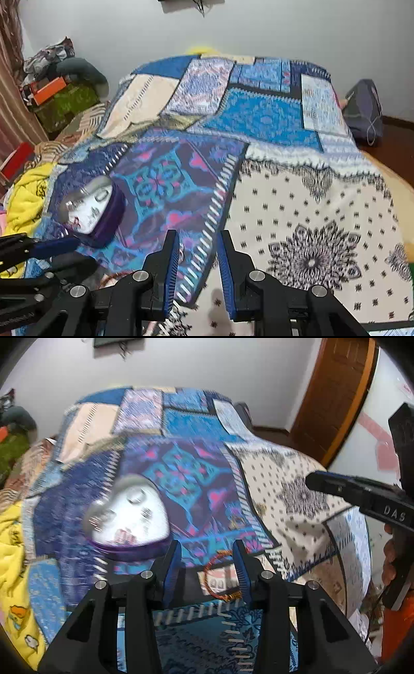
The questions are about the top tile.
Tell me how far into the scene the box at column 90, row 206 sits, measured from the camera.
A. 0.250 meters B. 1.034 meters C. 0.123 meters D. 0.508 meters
A

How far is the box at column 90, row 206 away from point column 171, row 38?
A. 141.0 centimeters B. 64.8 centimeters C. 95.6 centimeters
A

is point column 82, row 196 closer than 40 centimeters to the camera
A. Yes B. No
A

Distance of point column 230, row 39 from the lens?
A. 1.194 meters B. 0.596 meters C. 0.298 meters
A

